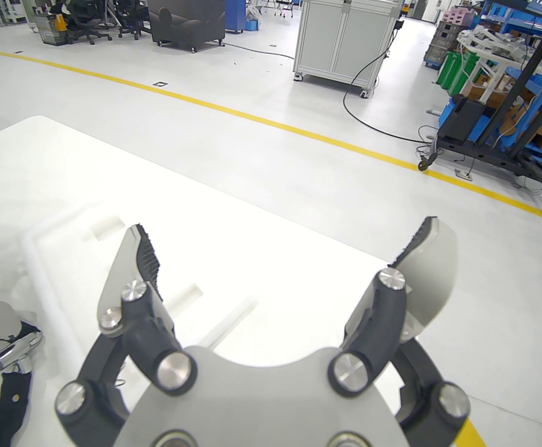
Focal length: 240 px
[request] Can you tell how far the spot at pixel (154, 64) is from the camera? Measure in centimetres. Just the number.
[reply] 280.9
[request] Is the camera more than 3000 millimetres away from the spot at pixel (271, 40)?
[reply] Yes.
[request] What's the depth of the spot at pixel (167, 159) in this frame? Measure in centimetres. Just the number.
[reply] 153.5
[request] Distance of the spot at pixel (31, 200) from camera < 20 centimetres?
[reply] No.
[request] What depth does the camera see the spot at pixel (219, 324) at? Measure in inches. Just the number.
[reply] 11.5
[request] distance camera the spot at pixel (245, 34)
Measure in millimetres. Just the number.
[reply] 4330
